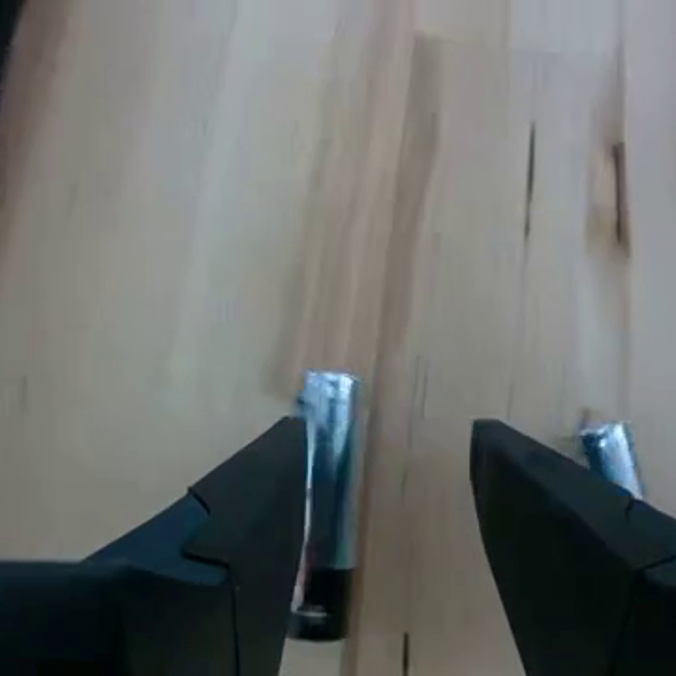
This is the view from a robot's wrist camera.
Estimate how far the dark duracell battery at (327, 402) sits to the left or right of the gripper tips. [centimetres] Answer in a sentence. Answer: The left/right gap between the gripper fingers and the dark duracell battery at (327, 402) measures 1.3 cm to the left.
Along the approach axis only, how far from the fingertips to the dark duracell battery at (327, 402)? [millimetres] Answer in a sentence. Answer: The gripper's remaining advance to be level with the dark duracell battery at (327, 402) is 18 mm.
